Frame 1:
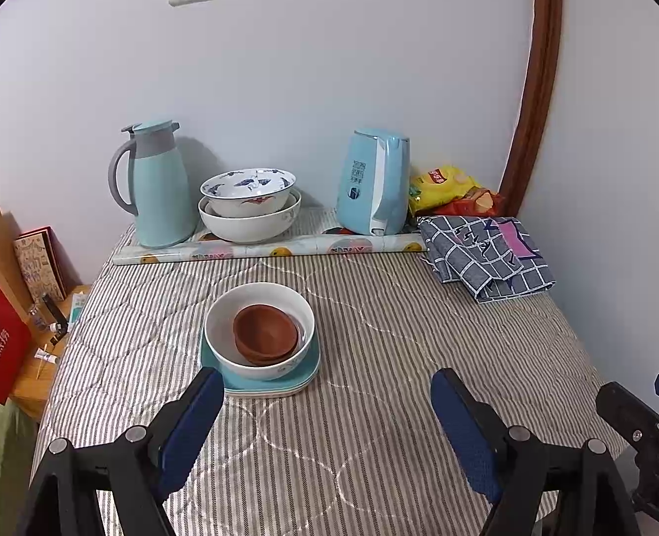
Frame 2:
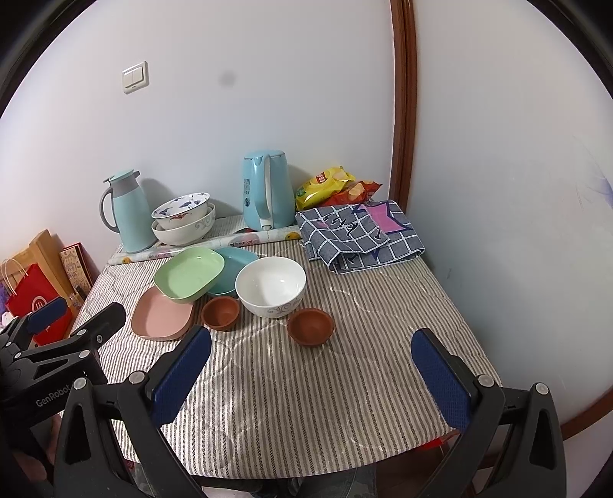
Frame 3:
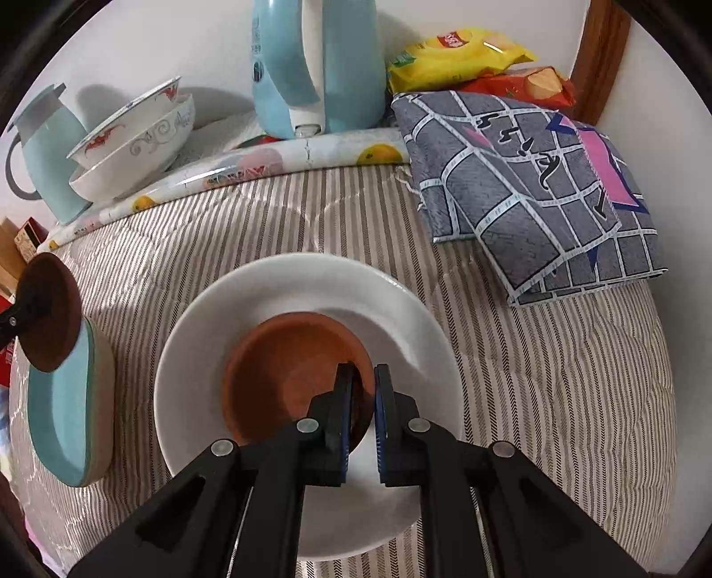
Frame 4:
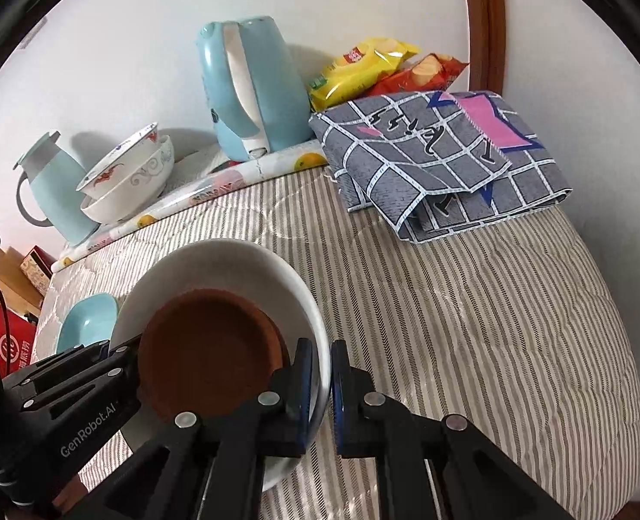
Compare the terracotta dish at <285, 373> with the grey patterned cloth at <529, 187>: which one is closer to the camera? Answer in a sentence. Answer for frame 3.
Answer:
Comparing how far the terracotta dish at <285, 373> and the grey patterned cloth at <529, 187> are from the camera, the nearer is the terracotta dish.
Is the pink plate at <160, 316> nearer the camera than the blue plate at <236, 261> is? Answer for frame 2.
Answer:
Yes
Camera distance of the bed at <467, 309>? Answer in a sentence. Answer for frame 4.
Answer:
The distance from the camera to the bed at <467, 309> is 19 centimetres.
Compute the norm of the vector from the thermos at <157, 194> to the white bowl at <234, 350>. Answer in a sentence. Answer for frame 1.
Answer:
Taking depth into account, the thermos at <157, 194> and the white bowl at <234, 350> are 34 centimetres apart.
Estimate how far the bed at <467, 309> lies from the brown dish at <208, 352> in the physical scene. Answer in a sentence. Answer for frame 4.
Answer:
The brown dish at <208, 352> and the bed at <467, 309> are 19 centimetres apart.
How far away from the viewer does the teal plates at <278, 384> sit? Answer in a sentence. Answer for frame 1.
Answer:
The teal plates at <278, 384> is at a depth of 31 centimetres.
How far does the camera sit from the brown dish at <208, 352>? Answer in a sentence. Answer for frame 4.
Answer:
The distance from the camera to the brown dish at <208, 352> is 13 centimetres.
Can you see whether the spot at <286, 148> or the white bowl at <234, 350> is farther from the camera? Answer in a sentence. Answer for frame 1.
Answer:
Of the pair the spot at <286, 148> and the white bowl at <234, 350>, the one farther out is the spot at <286, 148>.
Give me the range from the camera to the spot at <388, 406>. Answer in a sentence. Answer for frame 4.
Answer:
Relative to the camera, the spot at <388, 406> sits at a depth of 7 centimetres.
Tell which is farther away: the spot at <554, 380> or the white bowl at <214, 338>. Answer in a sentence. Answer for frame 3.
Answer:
Between the spot at <554, 380> and the white bowl at <214, 338>, the one lying at greater depth is the spot at <554, 380>.
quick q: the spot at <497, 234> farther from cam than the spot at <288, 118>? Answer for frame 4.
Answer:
No
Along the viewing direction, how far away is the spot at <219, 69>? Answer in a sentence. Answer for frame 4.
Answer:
The depth of the spot at <219, 69> is 20 centimetres.
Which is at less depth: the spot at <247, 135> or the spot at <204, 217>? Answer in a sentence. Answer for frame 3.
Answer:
From the camera's viewpoint, the closer of the spot at <247, 135> and the spot at <204, 217> is the spot at <204, 217>.
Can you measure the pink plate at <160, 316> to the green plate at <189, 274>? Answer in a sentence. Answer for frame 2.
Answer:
In the real scene, the pink plate at <160, 316> and the green plate at <189, 274> are separated by 11 centimetres, point to point.
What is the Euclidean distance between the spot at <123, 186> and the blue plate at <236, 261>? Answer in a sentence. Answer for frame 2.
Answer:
Measured in 3D, the distance from the spot at <123, 186> to the blue plate at <236, 261> is 41 centimetres.
